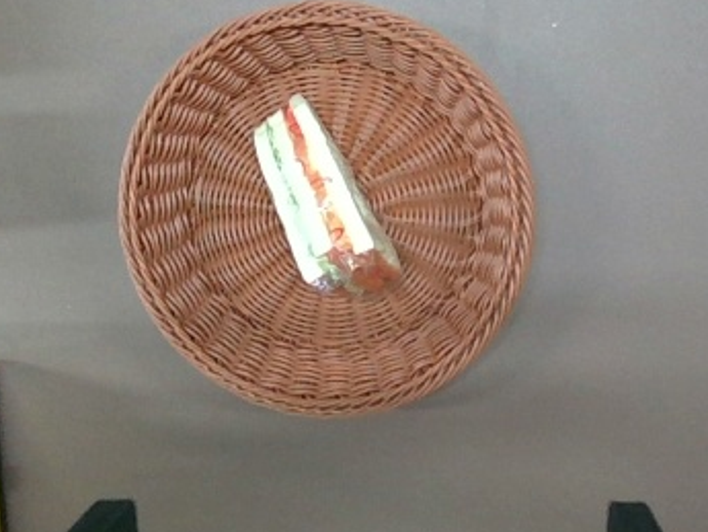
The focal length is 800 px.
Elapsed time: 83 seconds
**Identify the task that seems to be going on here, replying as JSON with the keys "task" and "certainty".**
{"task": "possibly picking up or placing a wrapped sandwich-like item in a wicker basket", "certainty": "medium"}

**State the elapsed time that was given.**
83 seconds

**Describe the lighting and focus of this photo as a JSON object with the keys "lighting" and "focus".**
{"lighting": "fairly even and soft, with faint shadows", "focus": "slightly soft, but the main things are recognisable"}

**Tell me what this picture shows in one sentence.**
A wrapped item that looks like a sandwich lies in a round brown wicker basket on a plain grey surface, with two dark gripper tips at the bottom edge.

**How much distance separates the camera from the basket seen at (198, 300), in inches? Return JSON.**
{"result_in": 24}

**distance camera the spot at (222, 68)
(in inches) Return JSON.**
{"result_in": 23}

